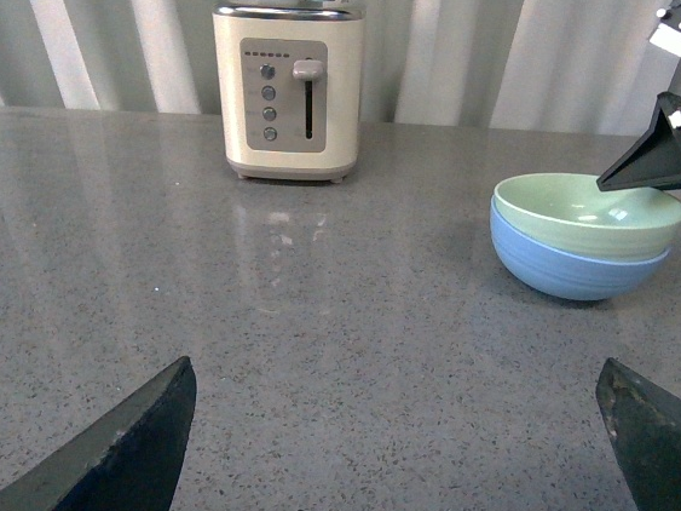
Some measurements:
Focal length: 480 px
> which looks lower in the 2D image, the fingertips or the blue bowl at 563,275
the fingertips
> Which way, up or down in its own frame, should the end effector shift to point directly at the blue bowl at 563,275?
down
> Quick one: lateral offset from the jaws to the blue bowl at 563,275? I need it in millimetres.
right 146 mm
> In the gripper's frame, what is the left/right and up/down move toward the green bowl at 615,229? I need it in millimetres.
right 168 mm; down 64 mm
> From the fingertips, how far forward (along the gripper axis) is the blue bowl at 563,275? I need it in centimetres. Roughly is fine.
about 22 cm
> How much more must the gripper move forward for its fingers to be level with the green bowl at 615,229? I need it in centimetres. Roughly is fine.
about 21 cm
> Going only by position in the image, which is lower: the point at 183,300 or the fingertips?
the fingertips
